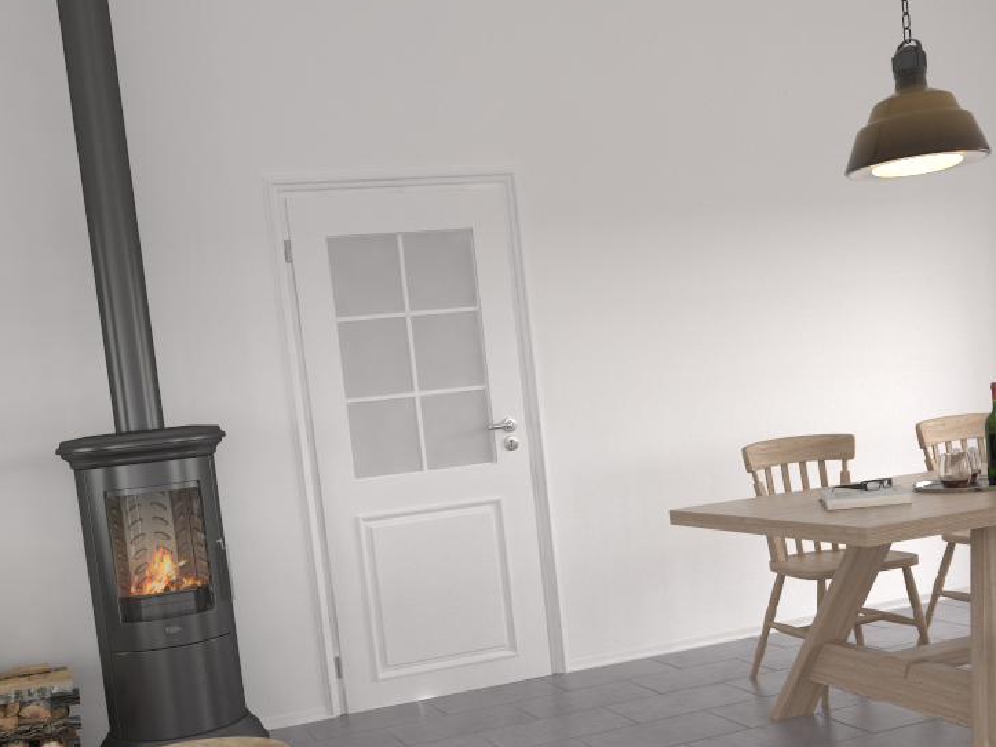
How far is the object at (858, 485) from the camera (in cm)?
357.6
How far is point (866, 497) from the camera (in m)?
3.56
